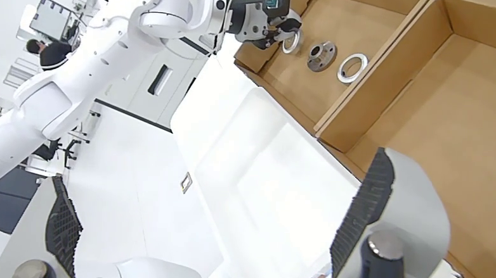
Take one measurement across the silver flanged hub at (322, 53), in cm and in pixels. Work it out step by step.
Real size ≈ 5.6 cm
Endpoints: (309, 67), (332, 43)
Size in pixels = √((332 − 309)² + (67 − 43)²) = 33 px
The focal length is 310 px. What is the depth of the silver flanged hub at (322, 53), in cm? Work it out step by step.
Depth = focal length × real size ÷ size in pixels = 310 × 5.6 ÷ 33 = 52.6 cm
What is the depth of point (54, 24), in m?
4.734
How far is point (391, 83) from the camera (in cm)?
38.5
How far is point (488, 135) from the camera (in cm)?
30.3
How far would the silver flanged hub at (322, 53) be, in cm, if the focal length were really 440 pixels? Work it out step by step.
Depth = focal length × real size ÷ size in pixels = 440 × 5.6 ÷ 33 = 74.7 cm
